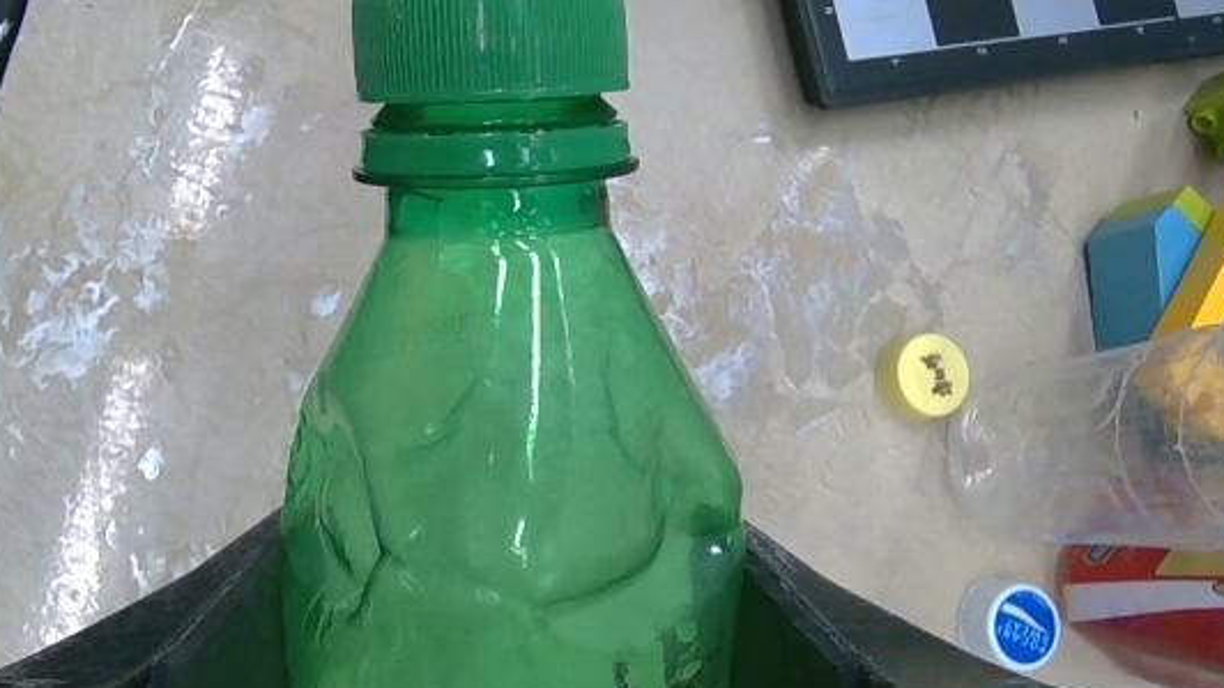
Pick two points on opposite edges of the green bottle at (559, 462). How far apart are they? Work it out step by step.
Actual span: about 5.4 cm
Edges: (291, 462), (730, 462)
Apparent span = 730 - 291 = 439 px
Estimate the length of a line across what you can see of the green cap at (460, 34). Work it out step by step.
Actual span: about 2.8 cm
Edges: (356, 40), (624, 27)
Apparent span = sqrt((624 - 356)^2 + (40 - 27)^2) = 268 px
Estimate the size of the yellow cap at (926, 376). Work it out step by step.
Actual span: about 3.2 cm
Edges: (877, 376), (969, 376)
Apparent span = 969 - 877 = 92 px
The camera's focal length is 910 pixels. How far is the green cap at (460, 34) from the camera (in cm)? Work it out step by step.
Depth = focal length * actual span / apparent span = 910 * 2.8 / 268 = 9.5 cm
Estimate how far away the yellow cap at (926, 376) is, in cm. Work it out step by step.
Depth = focal length * actual span / apparent span = 910 * 3.2 / 92 = 31.7 cm
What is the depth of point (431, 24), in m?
0.09
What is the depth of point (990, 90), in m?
0.34
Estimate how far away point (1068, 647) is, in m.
0.32
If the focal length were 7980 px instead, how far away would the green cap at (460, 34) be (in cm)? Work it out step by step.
Depth = focal length * actual span / apparent span = 7980 * 2.8 / 268 = 83.4 cm
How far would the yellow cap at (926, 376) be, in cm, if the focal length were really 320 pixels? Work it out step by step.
Depth = focal length * actual span / apparent span = 320 * 3.2 / 92 = 11.1 cm
